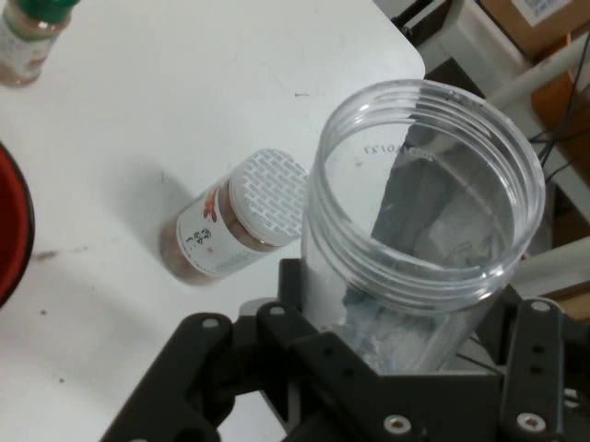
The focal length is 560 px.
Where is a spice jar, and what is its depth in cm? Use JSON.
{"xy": [249, 215], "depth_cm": 34.8}
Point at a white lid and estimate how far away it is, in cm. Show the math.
Pixel: (269, 183)
Edge pixels: (261, 241), (271, 149)
Apparent span = √((271 - 261)² + (241 - 149)²) = 93 px
True span ≈ 6.4 cm
Distance from the camera = focal length · true span / apparent span = 560 · 6.4 / 93 = 38.5 cm
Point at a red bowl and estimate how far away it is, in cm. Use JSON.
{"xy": [17, 218], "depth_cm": 31.7}
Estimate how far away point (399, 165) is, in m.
0.19
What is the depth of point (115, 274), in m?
0.40
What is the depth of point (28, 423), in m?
0.34
